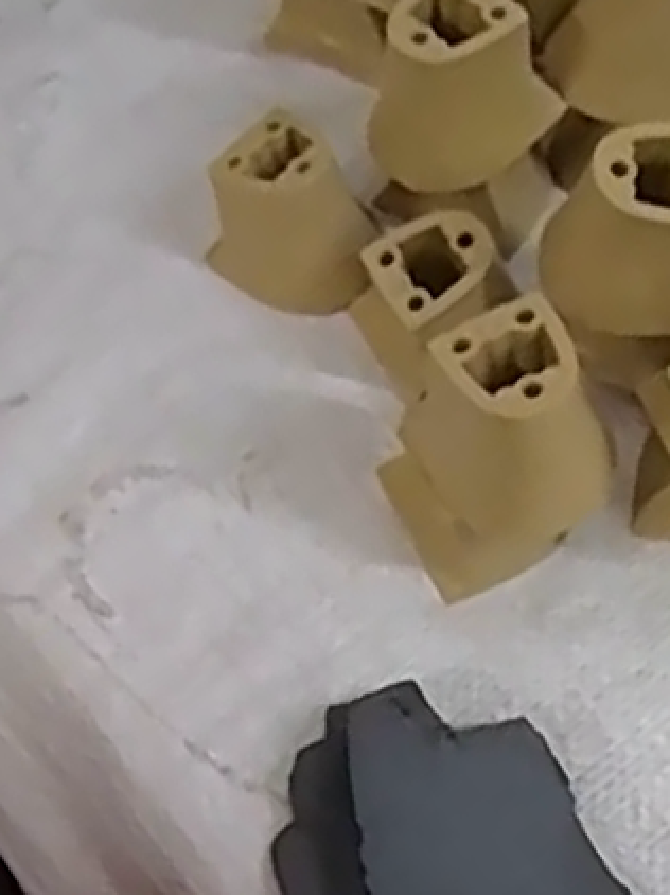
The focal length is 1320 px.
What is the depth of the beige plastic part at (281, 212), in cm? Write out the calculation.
Opposite edges: (285, 113), (285, 312)
True size ≈ 5.5 cm
Size in the image = 312 − 113 = 199 px
Depth = focal length × true size / size in the image = 1320 × 5.5 / 199 = 36.5 cm
